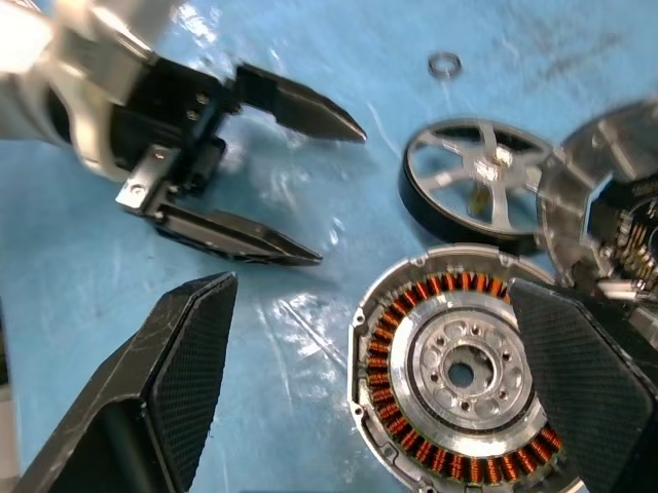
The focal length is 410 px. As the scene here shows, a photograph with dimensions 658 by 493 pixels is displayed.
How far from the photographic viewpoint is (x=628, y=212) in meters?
0.12

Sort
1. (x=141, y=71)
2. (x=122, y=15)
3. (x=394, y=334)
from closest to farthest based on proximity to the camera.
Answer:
(x=122, y=15)
(x=141, y=71)
(x=394, y=334)

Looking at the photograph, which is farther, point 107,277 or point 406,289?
point 107,277

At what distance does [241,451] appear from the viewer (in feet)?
0.58

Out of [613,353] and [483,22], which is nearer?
[613,353]

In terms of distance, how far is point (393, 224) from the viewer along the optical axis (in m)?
0.21

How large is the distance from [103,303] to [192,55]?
18.7 centimetres

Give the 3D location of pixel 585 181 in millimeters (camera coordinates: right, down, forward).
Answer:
(84, -22, 129)

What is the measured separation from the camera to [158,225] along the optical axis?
169 mm

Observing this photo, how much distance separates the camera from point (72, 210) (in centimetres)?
24.5

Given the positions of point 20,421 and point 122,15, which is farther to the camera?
point 20,421

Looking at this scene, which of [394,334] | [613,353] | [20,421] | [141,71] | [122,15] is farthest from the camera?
[20,421]

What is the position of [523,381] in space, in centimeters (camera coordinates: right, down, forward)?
(7.4, 4.9, 14.9)

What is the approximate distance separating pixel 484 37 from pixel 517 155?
4.55 inches

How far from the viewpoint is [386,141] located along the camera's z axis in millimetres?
236

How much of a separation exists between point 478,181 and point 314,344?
0.11m

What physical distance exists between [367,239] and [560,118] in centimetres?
13.4

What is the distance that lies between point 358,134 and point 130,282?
146 mm

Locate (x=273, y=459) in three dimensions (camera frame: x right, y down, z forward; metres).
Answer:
(-0.022, 0.091, 0.173)

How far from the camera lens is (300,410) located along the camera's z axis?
18.0 cm

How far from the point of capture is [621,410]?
0.207 ft

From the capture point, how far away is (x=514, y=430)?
14.3 cm
